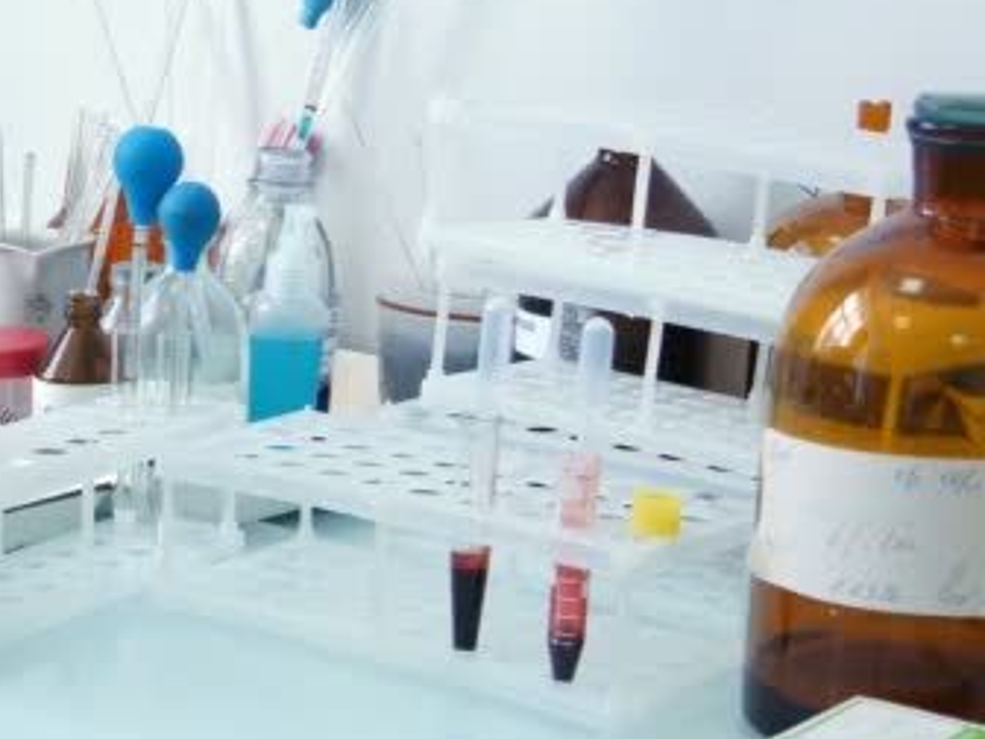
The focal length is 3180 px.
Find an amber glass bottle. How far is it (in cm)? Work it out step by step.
Position in the image: (834, 206)
Endpoints: (801, 250), (889, 104)
Size in pixels = √((889 - 801)² + (250 - 104)²) = 170 px
Actual size ≈ 7.0 cm
Distance = focal length × actual size / size in pixels = 3180 × 7.0 / 170 = 130.9 cm
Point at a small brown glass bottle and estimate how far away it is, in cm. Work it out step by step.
Position in the image: (631, 332)
Endpoints: (596, 156), (681, 382)
Size in pixels = √((681 - 596)² + (382 - 156)²) = 241 px
Actual size ≈ 10.4 cm
Distance = focal length × actual size / size in pixels = 3180 × 10.4 / 241 = 137.2 cm
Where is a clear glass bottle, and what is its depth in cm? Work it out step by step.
Position in the image: (268, 233)
Endpoints: (265, 148), (326, 376)
Size in pixels = √((326 - 265)² + (376 - 148)²) = 236 px
Actual size ≈ 10.9 cm
Distance = focal length × actual size / size in pixels = 3180 × 10.9 / 236 = 146.9 cm
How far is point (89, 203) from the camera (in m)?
1.486
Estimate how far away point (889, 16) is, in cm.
133.5
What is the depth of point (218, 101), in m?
1.587
